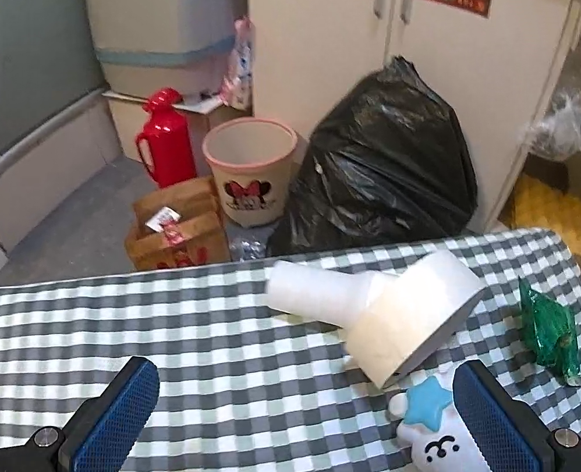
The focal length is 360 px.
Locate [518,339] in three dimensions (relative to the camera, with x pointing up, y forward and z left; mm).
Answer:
(-71, 209, -162)

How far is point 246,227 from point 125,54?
0.64 meters

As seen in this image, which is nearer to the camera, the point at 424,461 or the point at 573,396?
the point at 424,461

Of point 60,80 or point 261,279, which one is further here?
point 60,80

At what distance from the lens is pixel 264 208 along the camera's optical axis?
0.92m

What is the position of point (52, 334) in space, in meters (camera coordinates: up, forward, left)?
(-0.066, 0.208, 0.171)

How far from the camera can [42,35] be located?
2.521 feet

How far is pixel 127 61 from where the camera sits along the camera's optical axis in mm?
890

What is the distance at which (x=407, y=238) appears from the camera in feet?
2.29

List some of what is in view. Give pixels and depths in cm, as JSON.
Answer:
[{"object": "red flask", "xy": [165, 139], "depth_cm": 84.4}, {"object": "white handheld fan", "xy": [394, 320], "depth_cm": 15.5}, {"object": "white cabinet", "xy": [406, 35], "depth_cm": 62.0}, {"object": "checked tablecloth", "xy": [213, 418], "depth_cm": 18.3}, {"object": "blue star", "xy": [428, 404], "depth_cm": 15.2}, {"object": "pink bin", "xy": [250, 169], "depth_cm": 81.5}]

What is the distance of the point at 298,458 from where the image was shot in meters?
0.17

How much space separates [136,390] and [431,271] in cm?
13.3

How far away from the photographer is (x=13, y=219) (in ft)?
3.04

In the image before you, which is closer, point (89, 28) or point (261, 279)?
point (261, 279)

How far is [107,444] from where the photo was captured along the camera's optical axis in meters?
0.07

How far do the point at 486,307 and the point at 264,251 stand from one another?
71.4 cm

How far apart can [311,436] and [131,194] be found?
3.657 ft

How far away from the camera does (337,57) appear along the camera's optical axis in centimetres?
73.2
